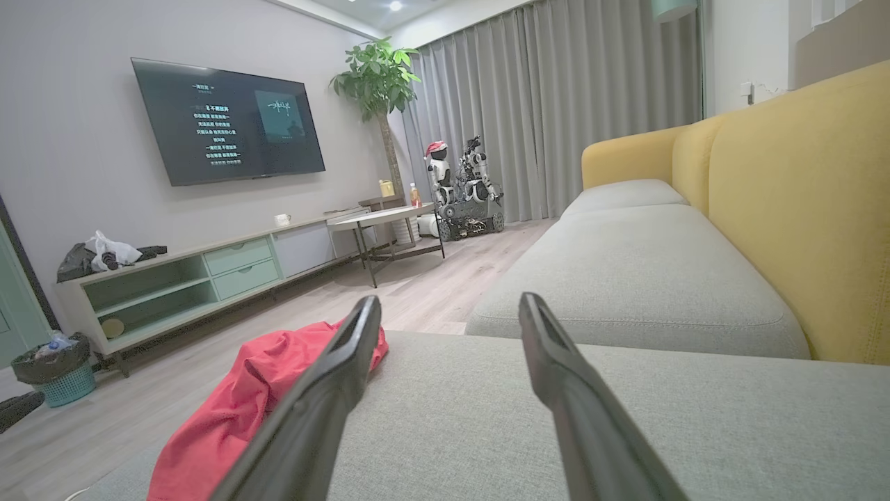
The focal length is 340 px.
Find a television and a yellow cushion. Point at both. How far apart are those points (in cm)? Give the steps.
Television: pixel (230, 119), depth ≈ 229.2 cm
Yellow cushion: pixel (693, 143), depth ≈ 146.7 cm
Offset in the image plane ≈ 259.4 cm
Depth offset = 229.2 - 146.7 = 82.5 cm
Straight-line distance = √(offset in the image plane² + depth offset²) = √(259.4² + 82.5²) = 272.2 cm
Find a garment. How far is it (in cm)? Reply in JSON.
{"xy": [208, 442], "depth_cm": 33.2}
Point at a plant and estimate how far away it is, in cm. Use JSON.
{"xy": [375, 82], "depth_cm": 324.4}
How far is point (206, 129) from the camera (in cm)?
215.9
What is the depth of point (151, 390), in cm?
141.5
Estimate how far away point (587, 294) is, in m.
0.648
